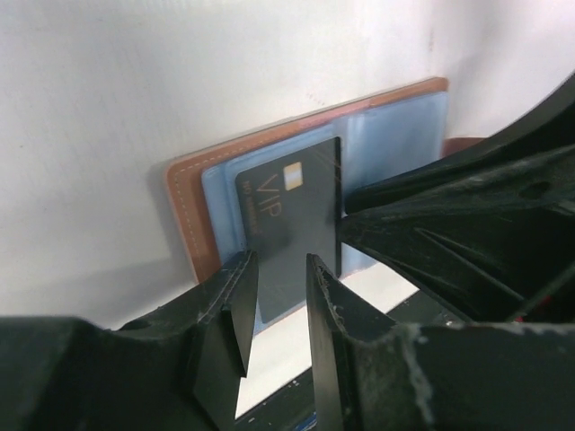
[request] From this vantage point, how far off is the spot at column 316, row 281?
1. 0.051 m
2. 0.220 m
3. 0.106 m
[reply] 3
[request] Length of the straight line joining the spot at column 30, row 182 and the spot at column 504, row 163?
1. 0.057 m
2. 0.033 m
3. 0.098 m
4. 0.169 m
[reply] 4
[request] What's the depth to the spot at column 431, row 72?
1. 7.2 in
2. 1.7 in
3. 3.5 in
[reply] 1
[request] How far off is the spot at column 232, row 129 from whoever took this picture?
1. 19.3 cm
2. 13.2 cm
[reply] 2
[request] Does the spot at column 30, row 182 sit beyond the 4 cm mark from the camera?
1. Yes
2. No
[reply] 1
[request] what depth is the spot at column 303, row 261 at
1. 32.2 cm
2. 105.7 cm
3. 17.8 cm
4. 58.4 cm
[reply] 3
